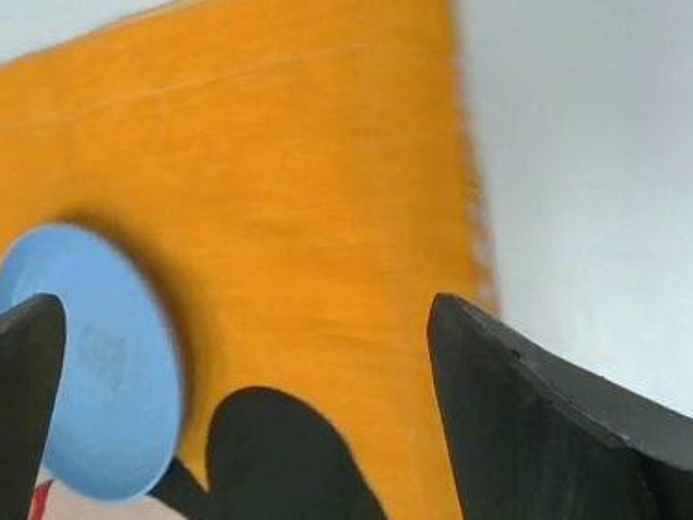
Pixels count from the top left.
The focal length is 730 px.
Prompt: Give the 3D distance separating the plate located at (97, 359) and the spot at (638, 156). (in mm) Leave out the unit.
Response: 378

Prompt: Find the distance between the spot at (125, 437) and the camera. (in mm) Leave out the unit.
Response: 511

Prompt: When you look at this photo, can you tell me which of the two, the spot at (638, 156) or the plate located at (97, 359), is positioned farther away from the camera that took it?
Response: plate located at (97, 359)

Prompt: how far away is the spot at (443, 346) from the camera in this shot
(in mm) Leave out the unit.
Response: 144

